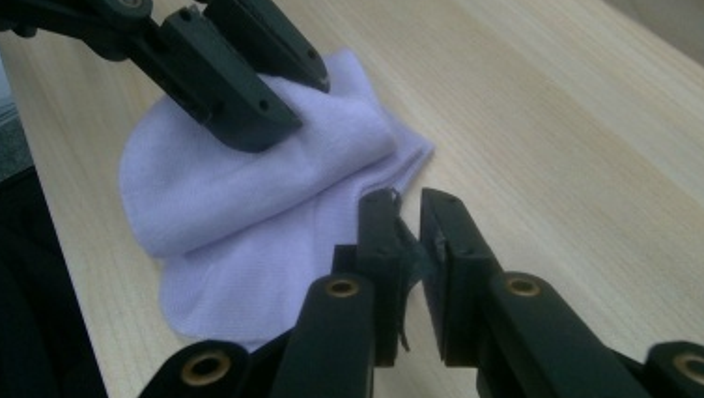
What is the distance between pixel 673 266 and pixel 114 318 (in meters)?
0.18

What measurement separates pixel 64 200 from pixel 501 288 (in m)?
0.17

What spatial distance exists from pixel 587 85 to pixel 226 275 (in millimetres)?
150

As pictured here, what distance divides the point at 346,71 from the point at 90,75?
0.415 feet

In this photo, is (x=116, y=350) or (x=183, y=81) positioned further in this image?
(x=116, y=350)

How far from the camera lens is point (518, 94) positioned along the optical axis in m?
0.15

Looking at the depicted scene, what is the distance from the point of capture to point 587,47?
159mm

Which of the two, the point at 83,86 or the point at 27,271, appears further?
the point at 27,271

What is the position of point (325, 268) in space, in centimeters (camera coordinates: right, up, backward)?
(-0.8, -2.1, -12.4)

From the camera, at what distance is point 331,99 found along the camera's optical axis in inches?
4.96

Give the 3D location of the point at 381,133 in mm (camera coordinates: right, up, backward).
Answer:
(10, 21, -131)

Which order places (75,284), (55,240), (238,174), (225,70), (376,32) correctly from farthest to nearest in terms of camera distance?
1. (55,240)
2. (376,32)
3. (75,284)
4. (238,174)
5. (225,70)

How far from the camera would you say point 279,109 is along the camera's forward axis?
110 millimetres

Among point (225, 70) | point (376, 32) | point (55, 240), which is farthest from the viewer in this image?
point (55, 240)

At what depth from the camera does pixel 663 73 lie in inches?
5.86

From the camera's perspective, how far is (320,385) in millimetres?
47

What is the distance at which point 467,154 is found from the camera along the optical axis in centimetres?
14.7

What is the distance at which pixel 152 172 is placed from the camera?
0.13m

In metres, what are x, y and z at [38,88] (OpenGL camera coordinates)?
(-0.144, 0.051, -0.192)

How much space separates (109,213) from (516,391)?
0.16 metres

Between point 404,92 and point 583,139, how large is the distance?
69 mm

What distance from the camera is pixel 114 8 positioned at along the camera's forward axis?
8.9 centimetres

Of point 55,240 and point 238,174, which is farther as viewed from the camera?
point 55,240
